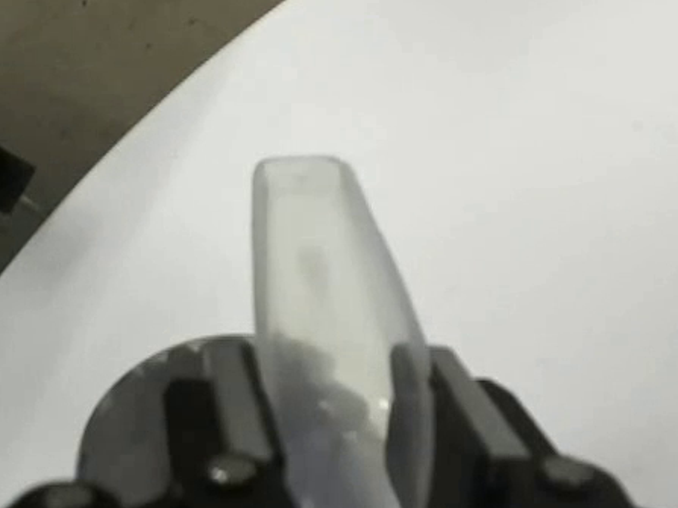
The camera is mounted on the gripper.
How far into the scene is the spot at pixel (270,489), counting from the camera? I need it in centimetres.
about 12.5 cm

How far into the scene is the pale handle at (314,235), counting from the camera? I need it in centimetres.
about 18.5 cm

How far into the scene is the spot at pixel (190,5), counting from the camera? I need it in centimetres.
about 121.7 cm

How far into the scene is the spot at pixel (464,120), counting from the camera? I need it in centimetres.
about 40.8 cm

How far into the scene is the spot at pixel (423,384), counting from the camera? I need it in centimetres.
about 16.1 cm

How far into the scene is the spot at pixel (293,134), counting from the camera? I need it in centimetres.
about 42.5 cm

